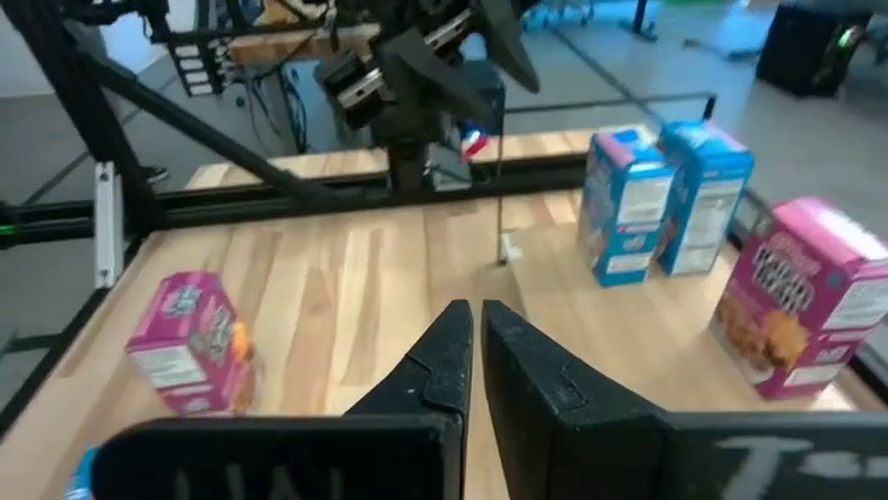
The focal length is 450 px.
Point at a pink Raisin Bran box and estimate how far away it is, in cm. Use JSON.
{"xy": [802, 304], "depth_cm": 27.0}
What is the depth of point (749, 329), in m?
0.32
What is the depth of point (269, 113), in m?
1.66
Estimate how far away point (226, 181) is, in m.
0.72
